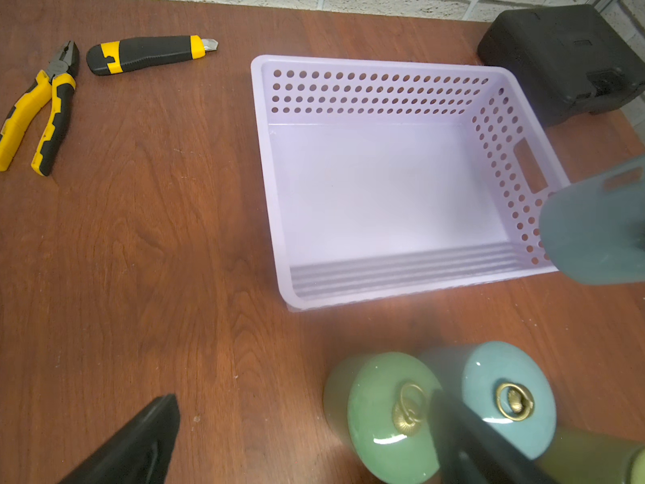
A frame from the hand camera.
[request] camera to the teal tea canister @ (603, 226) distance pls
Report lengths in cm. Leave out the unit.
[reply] 16.9
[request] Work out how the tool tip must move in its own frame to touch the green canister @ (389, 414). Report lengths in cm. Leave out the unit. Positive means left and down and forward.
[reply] (-5.7, 9.0, 5.5)
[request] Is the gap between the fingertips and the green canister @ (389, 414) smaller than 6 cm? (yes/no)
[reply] no
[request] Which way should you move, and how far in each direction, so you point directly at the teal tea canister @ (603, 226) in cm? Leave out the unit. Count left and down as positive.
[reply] (-18.6, -2.3)
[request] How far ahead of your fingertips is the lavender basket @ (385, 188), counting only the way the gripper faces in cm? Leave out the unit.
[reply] 29.0
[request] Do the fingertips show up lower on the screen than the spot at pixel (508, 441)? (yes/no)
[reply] no
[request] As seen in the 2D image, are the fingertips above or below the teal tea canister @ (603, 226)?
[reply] below
